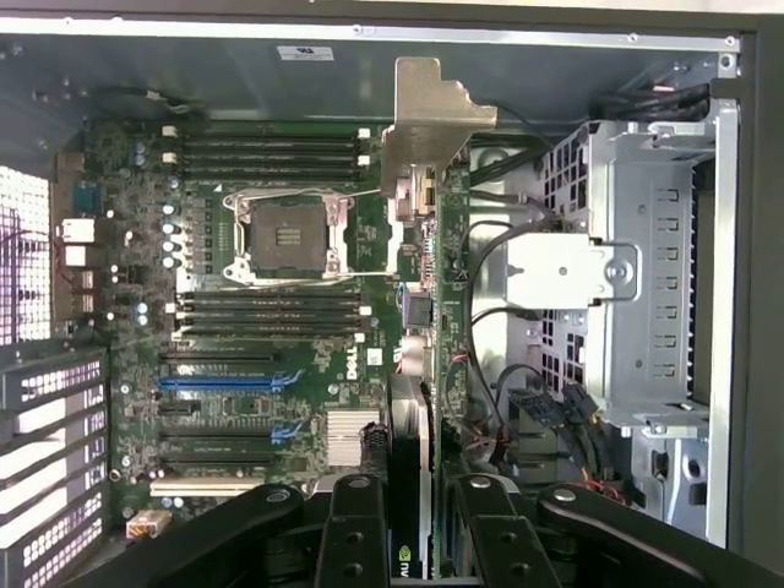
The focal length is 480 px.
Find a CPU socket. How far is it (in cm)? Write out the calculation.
Pixel: (282, 235)
Opposite edges: (234, 237), (342, 237)
Apparent span = 342 - 234 = 108 px
True span ≈ 8.4 cm
Depth = focal length * true span / apparent span = 480 * 8.4 / 108 = 37.3 cm
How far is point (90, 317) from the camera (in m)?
0.368
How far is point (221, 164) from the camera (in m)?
0.375
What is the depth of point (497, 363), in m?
0.401
